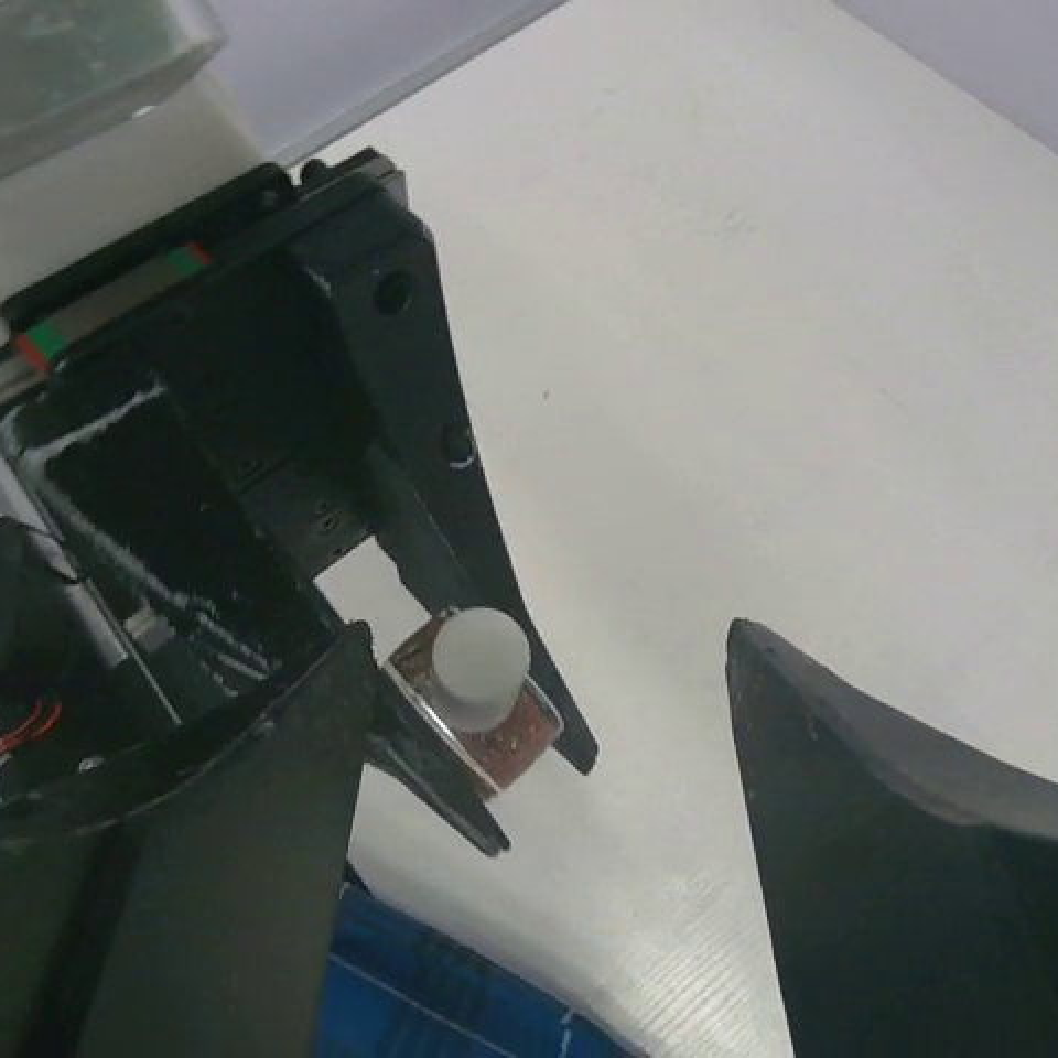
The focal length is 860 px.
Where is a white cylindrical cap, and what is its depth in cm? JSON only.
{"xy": [479, 644], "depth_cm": 14.0}
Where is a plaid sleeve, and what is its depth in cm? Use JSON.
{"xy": [406, 990], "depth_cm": 40.4}
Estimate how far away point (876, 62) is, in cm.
68.0
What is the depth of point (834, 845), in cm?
9.2
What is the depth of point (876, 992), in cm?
8.1
